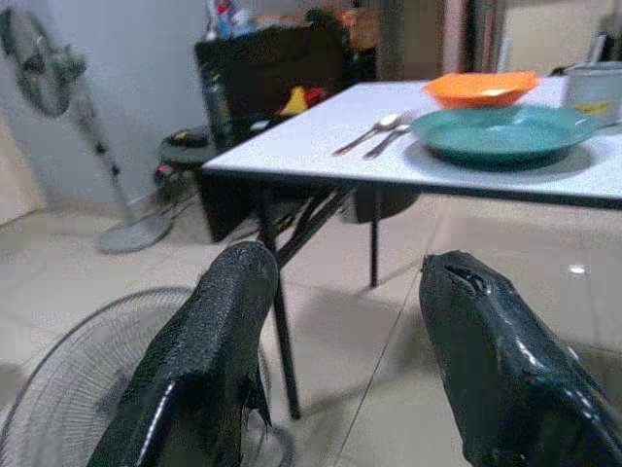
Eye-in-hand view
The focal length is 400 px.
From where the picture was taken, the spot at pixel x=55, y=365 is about 578 mm away.
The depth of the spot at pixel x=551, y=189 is 448 mm.
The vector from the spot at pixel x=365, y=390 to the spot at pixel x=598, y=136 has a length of 773 mm.
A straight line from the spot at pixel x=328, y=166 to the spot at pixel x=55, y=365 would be 494 mm long.
